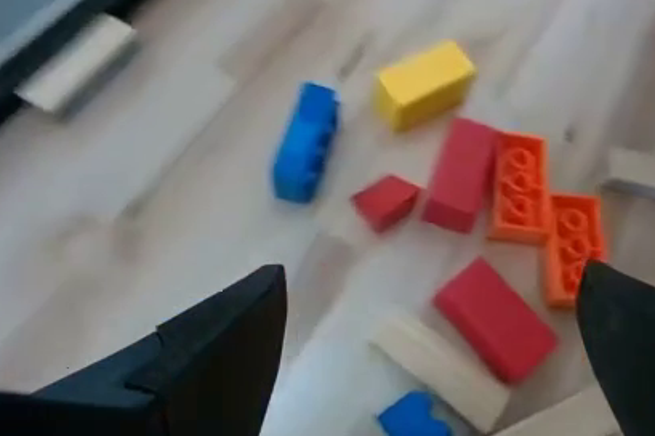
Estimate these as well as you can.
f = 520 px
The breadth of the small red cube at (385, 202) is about 4 centimetres.
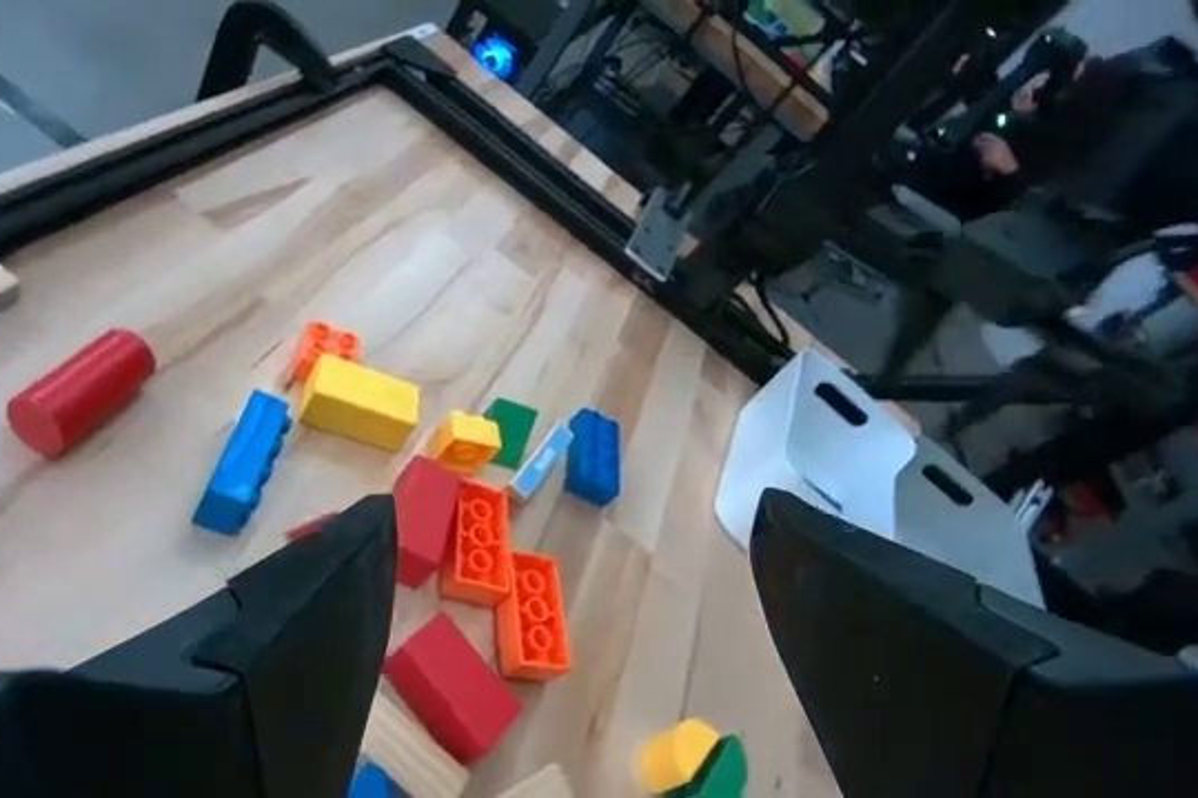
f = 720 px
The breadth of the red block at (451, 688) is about 4 centimetres.
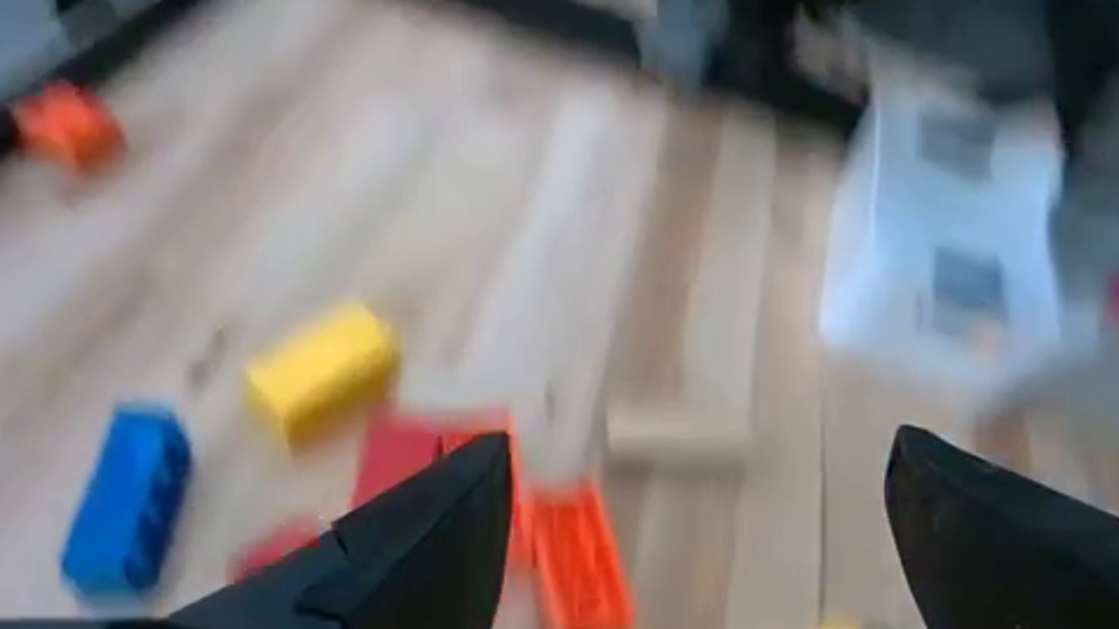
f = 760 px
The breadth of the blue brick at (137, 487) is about 3 centimetres.
